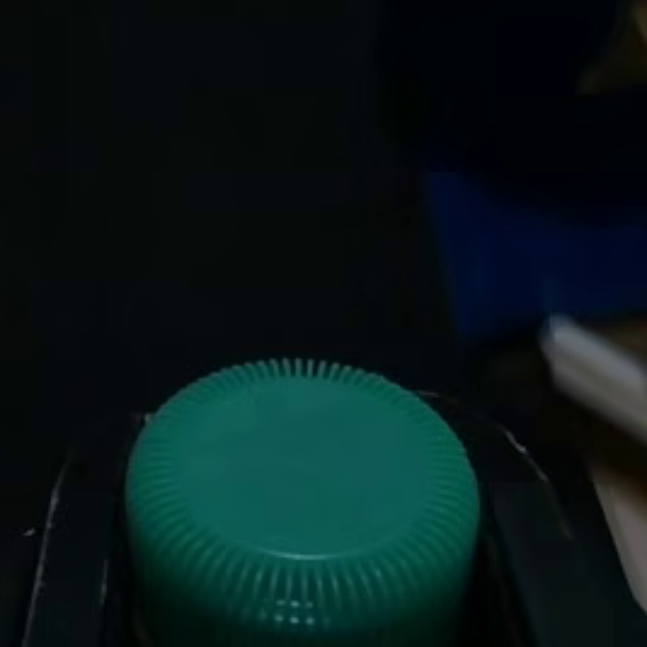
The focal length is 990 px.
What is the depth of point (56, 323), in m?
0.882
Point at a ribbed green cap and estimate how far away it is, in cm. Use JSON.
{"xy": [301, 500], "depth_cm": 7.2}
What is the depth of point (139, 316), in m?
0.891
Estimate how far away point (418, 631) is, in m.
0.069
